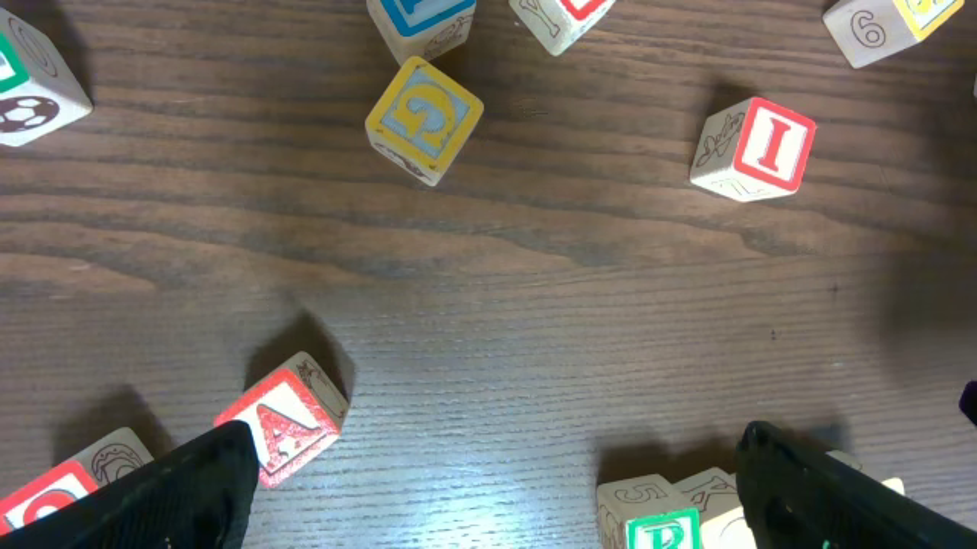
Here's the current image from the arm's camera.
Query: In a left-right flipped copy of this picture, which side would the big red-framed cube @ (66, 482) be on relative to the block @ (425, 115), left or right?
Result: right
Query: Suppose someone rolled the big red-framed cube @ (66, 482) directly at the block @ (425, 115). Would it head toward the left or right of the photo?
Result: right
Query: If you pan a magnifier upward starting at the photo's bottom edge, which of the block @ (425, 115) or the big red-framed cube @ (66, 482) does it pass over first?
Result: the big red-framed cube
